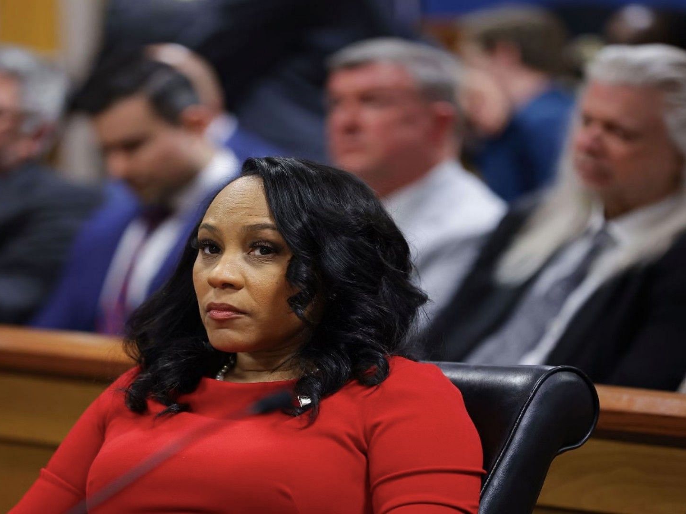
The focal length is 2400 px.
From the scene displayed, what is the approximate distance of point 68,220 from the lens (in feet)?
20.5

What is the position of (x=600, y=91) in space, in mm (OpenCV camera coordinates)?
(478, -309, 4470)

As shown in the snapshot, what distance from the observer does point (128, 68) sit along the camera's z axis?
19.3 ft

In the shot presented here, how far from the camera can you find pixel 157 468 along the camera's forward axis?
2.65 m

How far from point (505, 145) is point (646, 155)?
364 cm

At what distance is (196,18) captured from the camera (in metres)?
8.45

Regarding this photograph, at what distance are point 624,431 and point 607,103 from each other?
1313mm

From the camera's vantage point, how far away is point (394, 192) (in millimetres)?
5409

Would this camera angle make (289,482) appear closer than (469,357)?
Yes

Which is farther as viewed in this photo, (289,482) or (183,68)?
(183,68)

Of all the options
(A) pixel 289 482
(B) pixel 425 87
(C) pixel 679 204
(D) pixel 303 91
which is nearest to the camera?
(A) pixel 289 482

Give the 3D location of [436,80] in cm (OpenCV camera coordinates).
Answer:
(22, -41, 561)

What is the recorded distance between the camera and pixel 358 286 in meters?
2.73

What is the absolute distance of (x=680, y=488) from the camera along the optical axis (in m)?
3.20

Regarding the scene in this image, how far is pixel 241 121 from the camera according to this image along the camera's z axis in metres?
8.21

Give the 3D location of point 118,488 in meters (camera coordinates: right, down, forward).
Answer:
(-0.24, 0.25, 2.54)

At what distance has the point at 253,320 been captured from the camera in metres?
2.68

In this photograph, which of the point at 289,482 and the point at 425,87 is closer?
the point at 289,482

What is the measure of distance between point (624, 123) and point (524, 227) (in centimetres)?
53

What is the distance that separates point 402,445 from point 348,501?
0.09 meters

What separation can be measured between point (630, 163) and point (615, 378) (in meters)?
0.57

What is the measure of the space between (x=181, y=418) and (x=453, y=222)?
8.28 feet

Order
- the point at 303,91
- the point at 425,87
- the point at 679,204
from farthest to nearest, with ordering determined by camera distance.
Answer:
the point at 303,91 → the point at 425,87 → the point at 679,204
